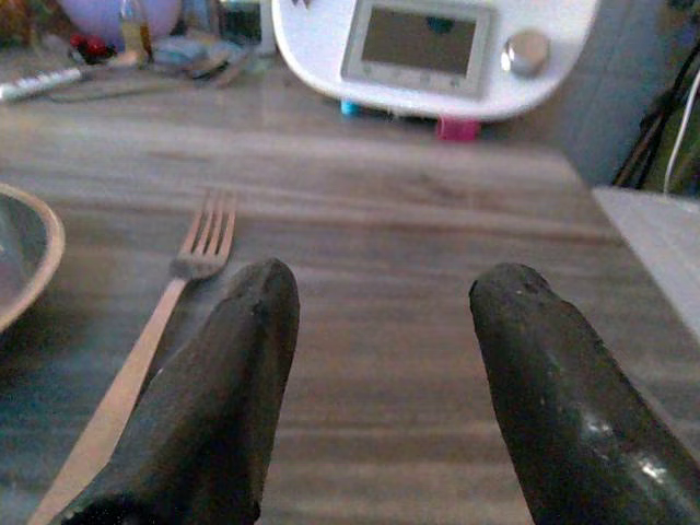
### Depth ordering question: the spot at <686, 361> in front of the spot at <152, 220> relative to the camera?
yes

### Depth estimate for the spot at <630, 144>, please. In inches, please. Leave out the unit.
26

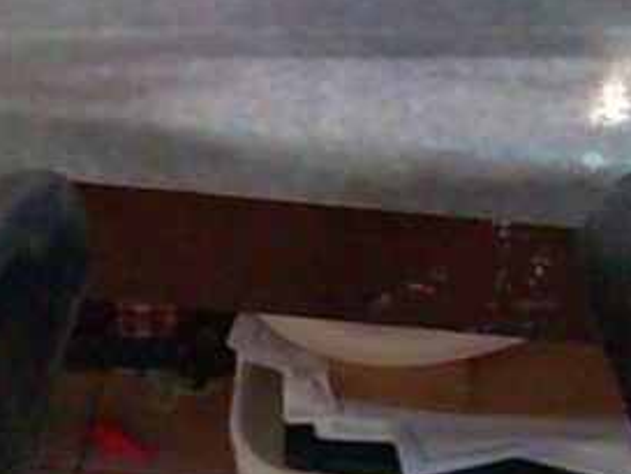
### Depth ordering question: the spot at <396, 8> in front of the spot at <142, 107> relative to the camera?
no

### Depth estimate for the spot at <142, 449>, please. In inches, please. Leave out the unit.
34

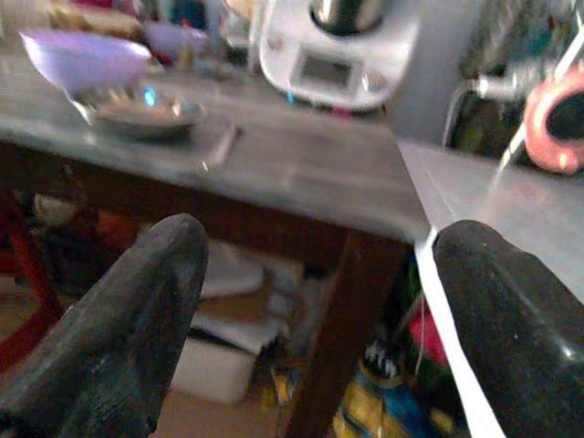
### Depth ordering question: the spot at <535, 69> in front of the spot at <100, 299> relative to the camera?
no

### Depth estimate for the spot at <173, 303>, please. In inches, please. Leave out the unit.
3

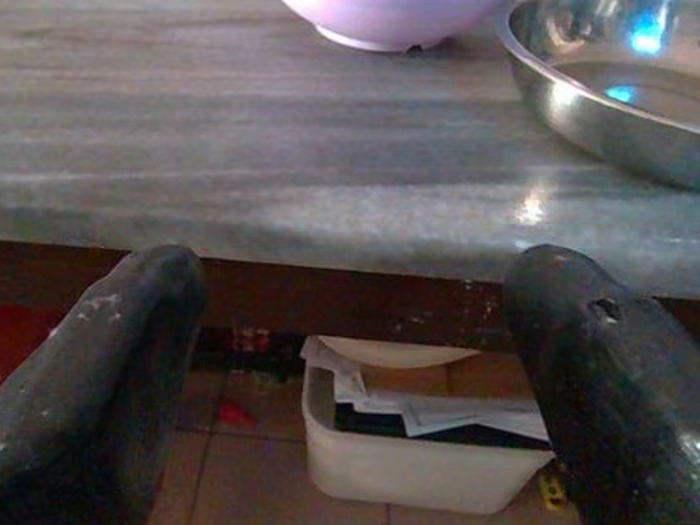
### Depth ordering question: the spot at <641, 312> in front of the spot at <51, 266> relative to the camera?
yes

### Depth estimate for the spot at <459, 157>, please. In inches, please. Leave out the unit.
8

